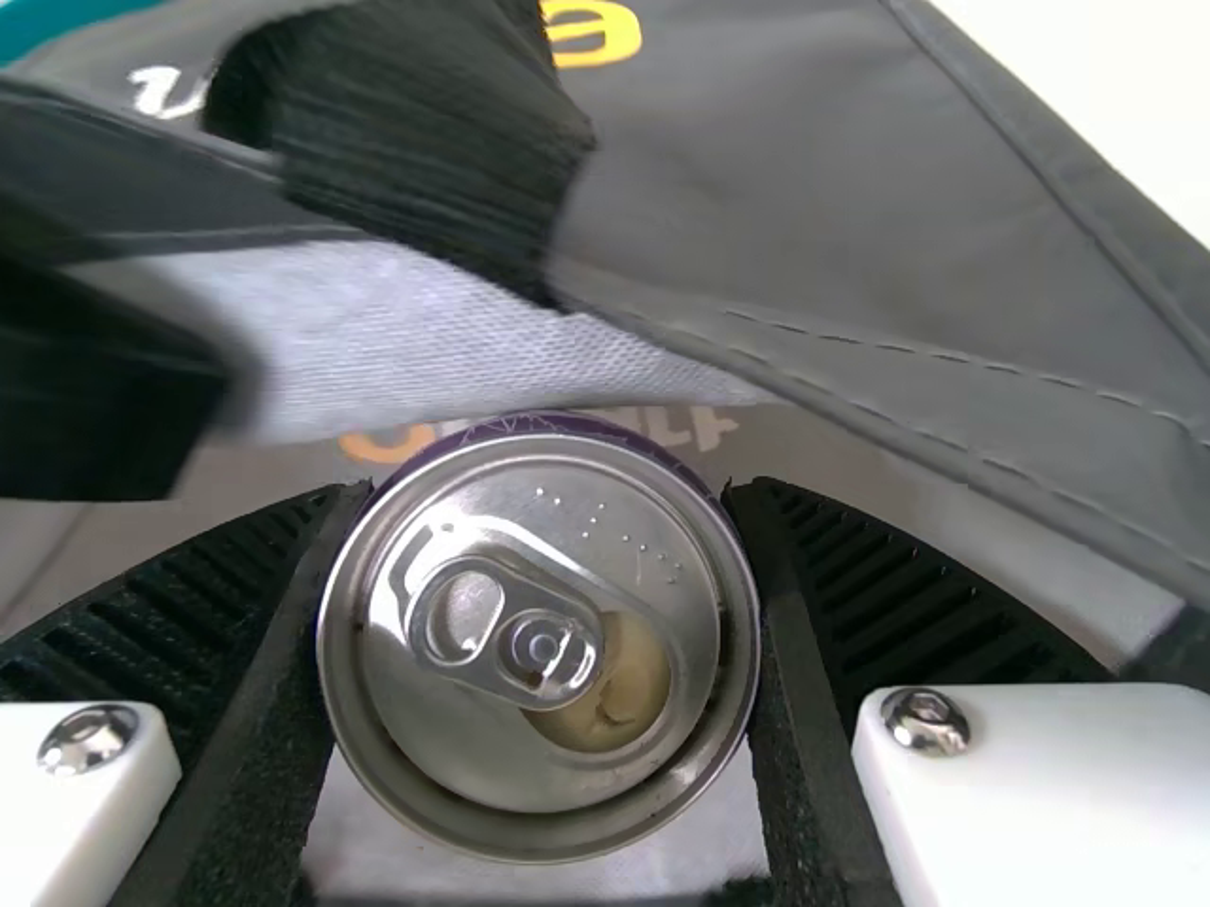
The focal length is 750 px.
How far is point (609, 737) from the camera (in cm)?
9.4
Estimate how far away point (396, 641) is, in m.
0.093
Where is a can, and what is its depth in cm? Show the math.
Location: (535, 637)
Edges: (537, 412), (537, 862)
Apparent size = 862 - 412 = 450 px
Actual size ≈ 5.6 cm
Depth = focal length * actual size / apparent size = 750 * 5.6 / 450 = 9.3 cm
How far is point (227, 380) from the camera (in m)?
0.110
